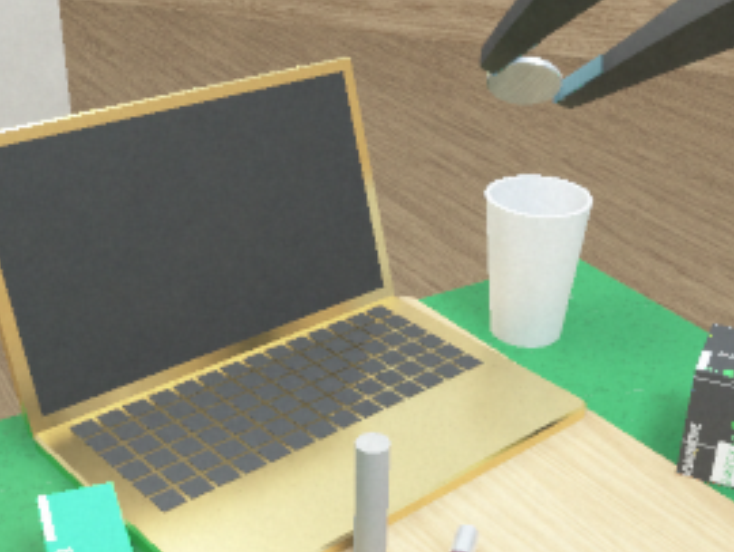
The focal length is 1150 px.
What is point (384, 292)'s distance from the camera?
0.901 m

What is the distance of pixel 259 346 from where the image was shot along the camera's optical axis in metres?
0.831

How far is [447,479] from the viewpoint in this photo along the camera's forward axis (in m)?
0.694

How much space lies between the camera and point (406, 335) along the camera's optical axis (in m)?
0.850

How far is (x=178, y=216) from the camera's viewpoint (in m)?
0.784

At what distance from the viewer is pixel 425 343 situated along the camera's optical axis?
837 mm

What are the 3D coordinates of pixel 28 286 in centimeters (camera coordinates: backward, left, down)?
(-72.2, 20.8, 0.8)

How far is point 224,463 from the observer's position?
70.5 cm

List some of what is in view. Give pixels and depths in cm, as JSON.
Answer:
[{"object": "cylinder", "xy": [371, 501], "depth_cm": 61.3}, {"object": "coin", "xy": [526, 82], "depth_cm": 35.5}]

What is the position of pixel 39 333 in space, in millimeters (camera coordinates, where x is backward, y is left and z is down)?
(-727, 203, 36)

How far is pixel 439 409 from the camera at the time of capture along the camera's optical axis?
2.501 ft
